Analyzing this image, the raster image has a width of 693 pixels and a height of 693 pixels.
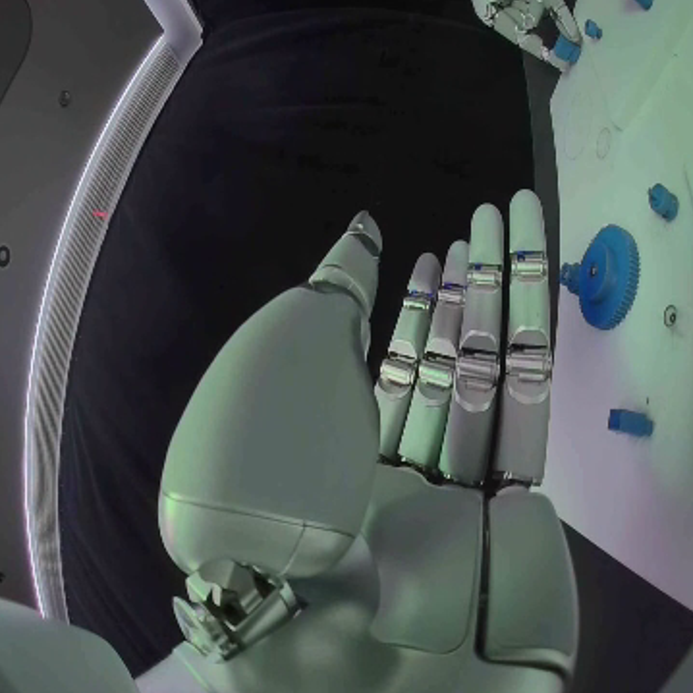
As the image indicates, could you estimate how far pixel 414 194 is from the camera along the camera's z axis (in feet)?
1.939

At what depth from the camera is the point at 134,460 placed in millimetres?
704

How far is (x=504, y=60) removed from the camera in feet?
1.784

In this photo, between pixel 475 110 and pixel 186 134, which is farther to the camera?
pixel 186 134

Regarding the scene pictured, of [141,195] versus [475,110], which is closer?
[475,110]

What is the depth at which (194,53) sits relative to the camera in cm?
85.7

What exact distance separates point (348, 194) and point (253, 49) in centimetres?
75.6

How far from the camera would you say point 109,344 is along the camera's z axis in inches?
30.45

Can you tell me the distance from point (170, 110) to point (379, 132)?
986 millimetres

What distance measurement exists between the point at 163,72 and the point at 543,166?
5.273 ft

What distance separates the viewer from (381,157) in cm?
61.5

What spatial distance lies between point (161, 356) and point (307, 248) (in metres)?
0.544

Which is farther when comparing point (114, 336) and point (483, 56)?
point (114, 336)

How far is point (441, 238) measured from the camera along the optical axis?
57.1 centimetres

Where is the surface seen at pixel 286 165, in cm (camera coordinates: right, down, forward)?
(-17.3, -41.4, 66.8)

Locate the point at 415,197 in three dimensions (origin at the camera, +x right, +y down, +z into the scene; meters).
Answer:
(0.172, -0.290, 0.589)

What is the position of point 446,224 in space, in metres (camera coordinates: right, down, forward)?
(0.240, -0.227, 0.569)

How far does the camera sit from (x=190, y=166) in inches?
29.59

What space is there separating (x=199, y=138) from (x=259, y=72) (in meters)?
0.300

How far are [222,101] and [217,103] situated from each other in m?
0.030

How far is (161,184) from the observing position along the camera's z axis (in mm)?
782
